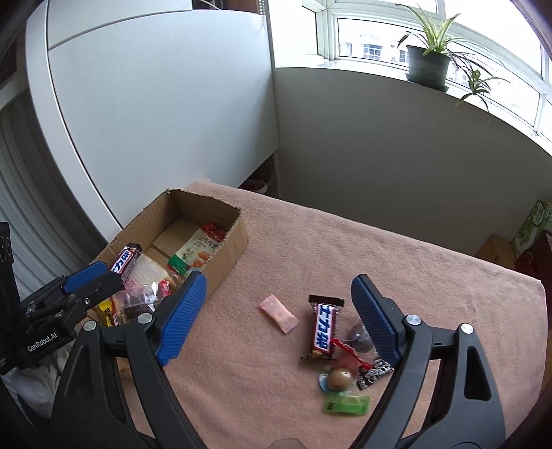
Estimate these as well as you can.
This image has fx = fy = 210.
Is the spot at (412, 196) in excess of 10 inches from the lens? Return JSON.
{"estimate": true}
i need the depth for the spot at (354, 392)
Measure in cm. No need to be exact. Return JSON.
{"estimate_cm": 15}
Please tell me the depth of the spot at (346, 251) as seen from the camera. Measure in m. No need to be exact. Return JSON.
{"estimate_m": 0.28}
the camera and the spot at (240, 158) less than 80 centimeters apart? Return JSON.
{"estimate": true}
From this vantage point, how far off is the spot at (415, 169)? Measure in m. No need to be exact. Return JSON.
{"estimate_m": 0.58}
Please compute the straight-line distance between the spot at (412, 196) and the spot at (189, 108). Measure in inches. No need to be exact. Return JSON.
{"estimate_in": 29}
